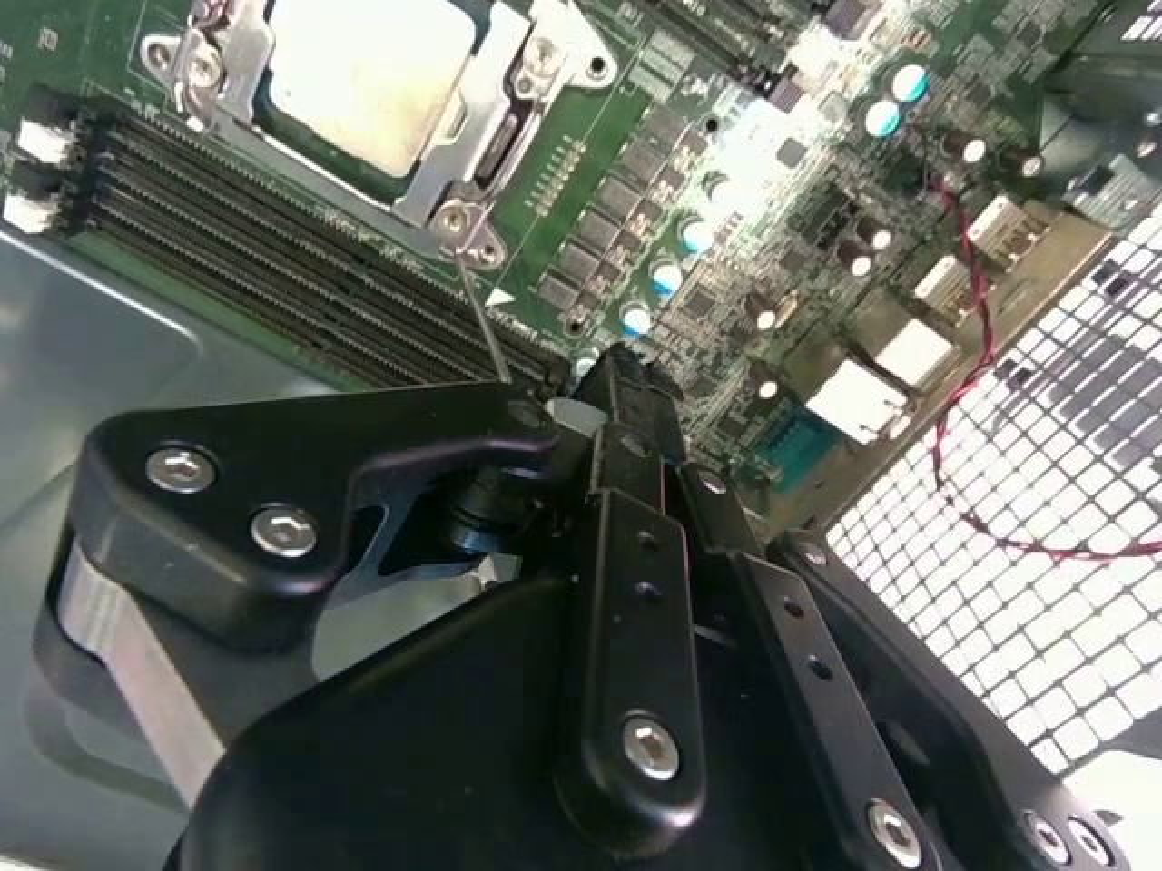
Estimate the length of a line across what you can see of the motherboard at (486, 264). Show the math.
Physical span ≈ 25.6 cm
Edges: (102, 264), (1086, 264)
Span in pixels = 1086 - 102 = 984 px
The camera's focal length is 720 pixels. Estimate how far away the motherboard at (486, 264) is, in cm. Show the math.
Depth = focal length × physical span / span in pixels = 720 × 25.6 / 984 = 18.7 cm
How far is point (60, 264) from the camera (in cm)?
19.9
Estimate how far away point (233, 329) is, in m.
0.213
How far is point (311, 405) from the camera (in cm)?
8.8
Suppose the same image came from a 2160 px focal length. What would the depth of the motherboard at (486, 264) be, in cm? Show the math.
Depth = focal length × physical span / span in pixels = 2160 × 25.6 / 984 = 56.2 cm
